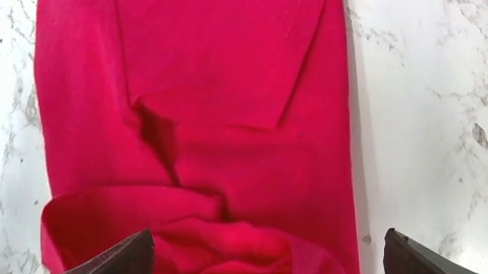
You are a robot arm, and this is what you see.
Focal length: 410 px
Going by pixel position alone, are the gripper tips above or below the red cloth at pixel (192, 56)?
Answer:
Below.
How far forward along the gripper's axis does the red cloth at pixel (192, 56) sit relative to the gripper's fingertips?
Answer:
13.1cm.
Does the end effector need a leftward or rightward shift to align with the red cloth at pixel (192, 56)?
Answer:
Left.
